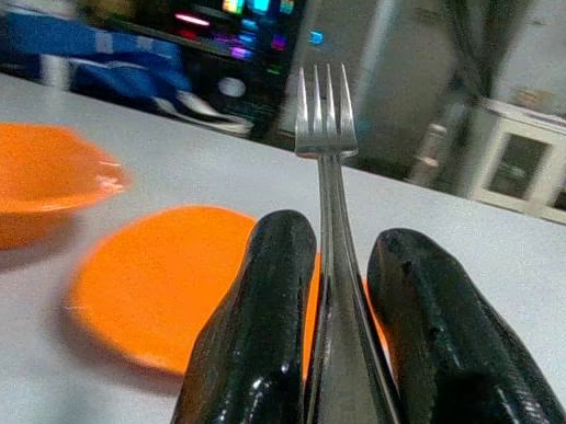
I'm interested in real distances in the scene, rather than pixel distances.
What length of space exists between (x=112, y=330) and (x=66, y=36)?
780mm

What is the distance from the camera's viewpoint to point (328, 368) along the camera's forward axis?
2.87 inches

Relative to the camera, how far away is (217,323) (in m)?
0.067

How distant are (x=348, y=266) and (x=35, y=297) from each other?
0.766 feet

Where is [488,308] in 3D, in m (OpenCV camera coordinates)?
(0.032, 0.015, 0.067)

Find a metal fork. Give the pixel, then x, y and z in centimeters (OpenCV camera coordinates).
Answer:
[323, 132], at (1.3, -2.7, 14.8)

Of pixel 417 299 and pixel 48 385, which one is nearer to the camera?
pixel 417 299

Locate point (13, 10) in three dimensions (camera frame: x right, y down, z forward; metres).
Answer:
(-0.495, -0.372, 0.844)

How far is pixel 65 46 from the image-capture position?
83.3 cm

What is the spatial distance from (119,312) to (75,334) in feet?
0.078

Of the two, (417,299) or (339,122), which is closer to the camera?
(417,299)

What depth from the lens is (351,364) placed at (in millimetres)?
73

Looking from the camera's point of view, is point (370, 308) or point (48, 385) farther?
point (48, 385)

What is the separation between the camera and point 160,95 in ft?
2.924

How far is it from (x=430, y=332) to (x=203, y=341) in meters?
0.033

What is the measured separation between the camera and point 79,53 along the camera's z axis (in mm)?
836

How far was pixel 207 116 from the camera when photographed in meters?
0.904

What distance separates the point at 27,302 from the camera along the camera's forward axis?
26.0 cm
